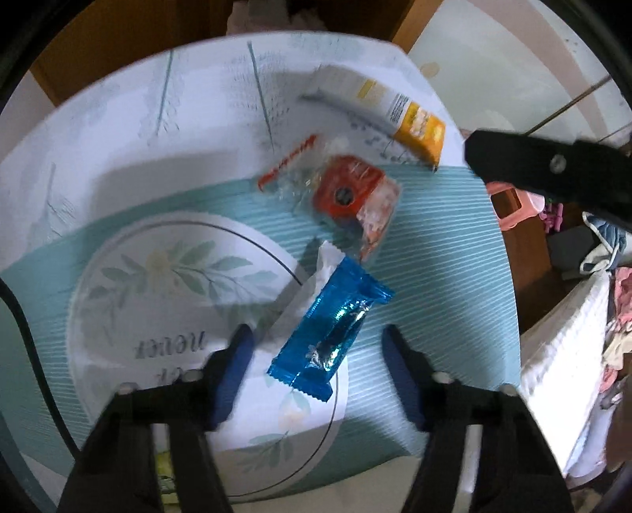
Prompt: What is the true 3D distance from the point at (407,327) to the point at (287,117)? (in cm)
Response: 16.9 cm

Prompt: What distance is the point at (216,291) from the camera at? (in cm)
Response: 12.8 cm

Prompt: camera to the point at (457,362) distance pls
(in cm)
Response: 15.1 cm

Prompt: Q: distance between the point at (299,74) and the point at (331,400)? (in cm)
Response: 25.3 cm

